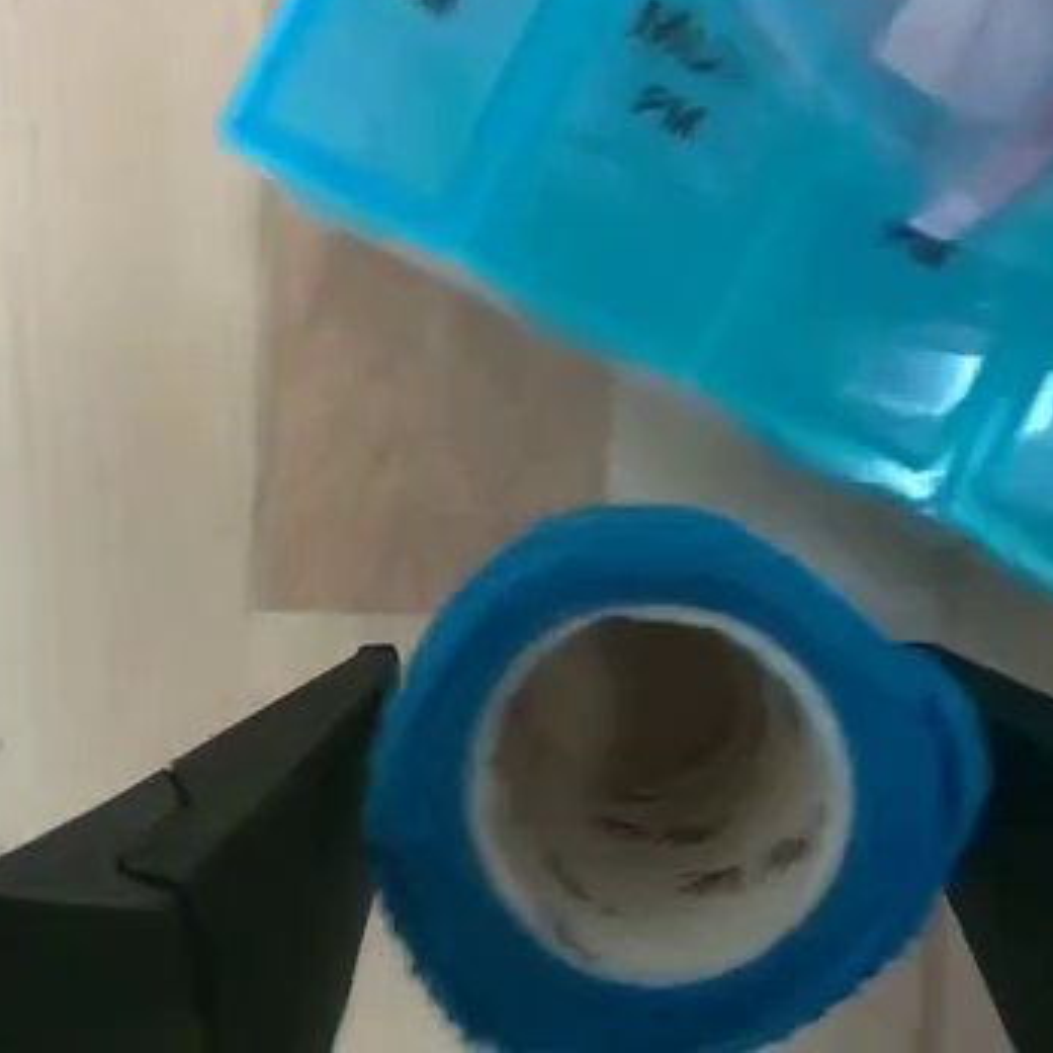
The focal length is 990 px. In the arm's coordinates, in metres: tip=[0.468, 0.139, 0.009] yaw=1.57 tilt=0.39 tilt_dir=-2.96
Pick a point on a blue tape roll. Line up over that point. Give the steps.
Blue tape roll: at (641, 766)
Going straight down, the gripper lands at: (647, 663)
Error right in the picture: about -0.001 m
Error up in the picture: about -0.013 m
Picture right, in the arm's axes = (cos(yaw), sin(yaw)) = (cos(1.57), sin(1.57)) = (0.001, 1.000)
Picture up, in the arm's axes = (-sin(yaw), cos(yaw)) = (-1.000, 0.001)
Move = error right * picture right + error up * picture up = -0.001 * (0.001, 1.000) + (-0.013) * (-1.000, 0.001) = (0.013, -0.001) m
Target = tip + move = (0.468, 0.139) + (0.013, -0.001) = (0.481, 0.138) m
Length of the move = sqrt(0.013^2 + (-0.001)^2) = 0.013 m
Lined up before the move (within 0.02 m)? 0.013 < 0.02, so yes
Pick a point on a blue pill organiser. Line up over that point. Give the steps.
Blue pill organiser: at (1008, 323)
Going straight down, the gripper lands at: (647, 663)
Error right in the picture: about 0.033 m
Error up in the picture: about 0.036 m
Picture right, in the arm's axes = (cos(yaw), sin(yaw)) = (cos(1.57), sin(1.57)) = (0.001, 1.000)
Picture up, in the arm's axes = (-sin(yaw), cos(yaw)) = (-1.000, 0.001)
Move = error right * picture right + error up * picture up = 0.033 * (0.001, 1.000) + 0.036 * (-1.000, 0.001) = (-0.036, 0.033) m
Target = tip + move = (0.468, 0.139) + (-0.036, 0.033) = (0.432, 0.172) m
Length of the move = sqrt((-0.036)^2 + 0.033^2) = 0.049 m
Lined up before the move (within 0.02 m)? 0.049 >= 0.02, so no
